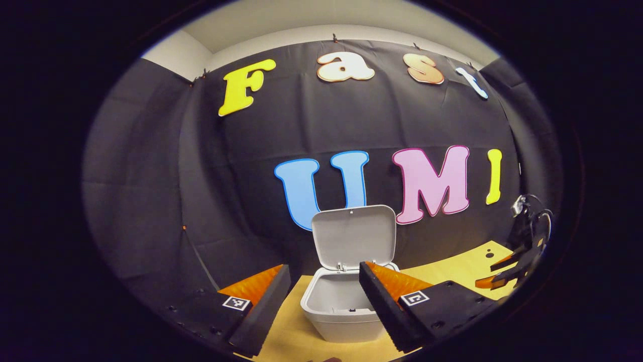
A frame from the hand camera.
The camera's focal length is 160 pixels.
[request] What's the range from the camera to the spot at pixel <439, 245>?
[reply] Approximately 53.0 centimetres
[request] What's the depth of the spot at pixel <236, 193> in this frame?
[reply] Approximately 61.7 centimetres
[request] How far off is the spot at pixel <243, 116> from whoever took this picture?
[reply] Approximately 56.1 centimetres
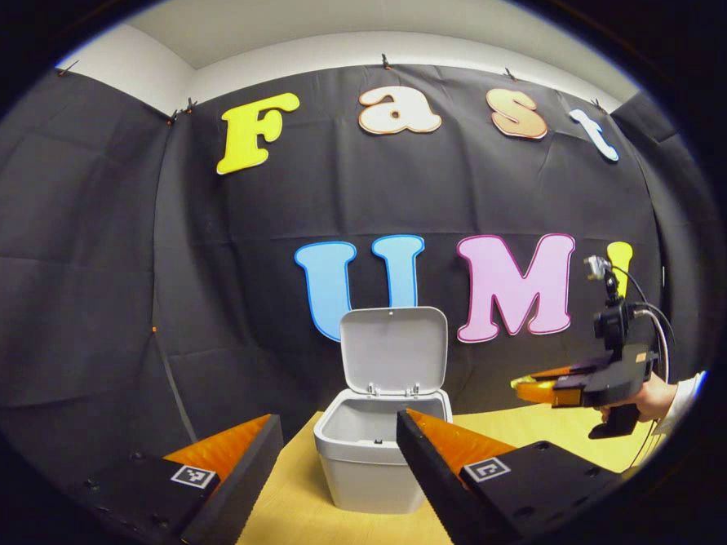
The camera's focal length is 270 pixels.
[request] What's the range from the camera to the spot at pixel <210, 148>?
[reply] Approximately 67.4 centimetres
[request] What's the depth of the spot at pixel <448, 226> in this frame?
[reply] Approximately 61.5 centimetres
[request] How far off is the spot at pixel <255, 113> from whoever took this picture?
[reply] Approximately 66.7 centimetres
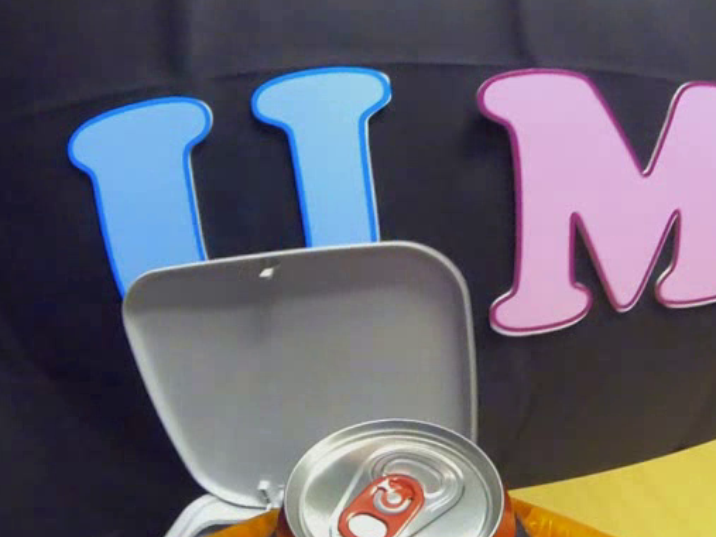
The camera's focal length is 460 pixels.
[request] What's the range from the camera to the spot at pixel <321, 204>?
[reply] Approximately 42.7 centimetres
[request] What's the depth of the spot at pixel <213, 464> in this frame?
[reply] Approximately 27.4 centimetres
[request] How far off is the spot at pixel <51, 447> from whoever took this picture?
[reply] Approximately 54.1 centimetres
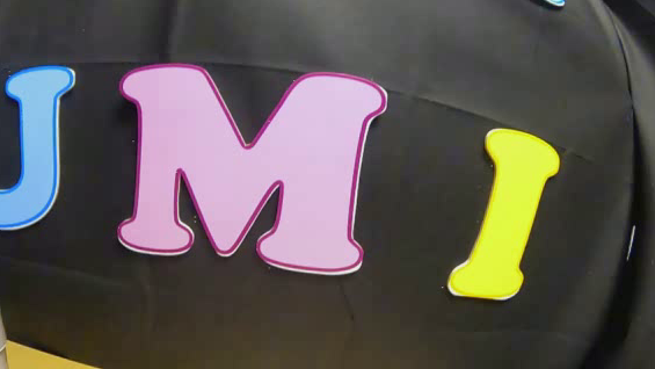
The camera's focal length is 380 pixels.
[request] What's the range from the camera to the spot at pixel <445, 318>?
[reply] Approximately 61.0 centimetres
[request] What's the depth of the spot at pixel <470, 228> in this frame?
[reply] Approximately 58.5 centimetres
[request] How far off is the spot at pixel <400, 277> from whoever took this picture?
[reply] Approximately 58.0 centimetres
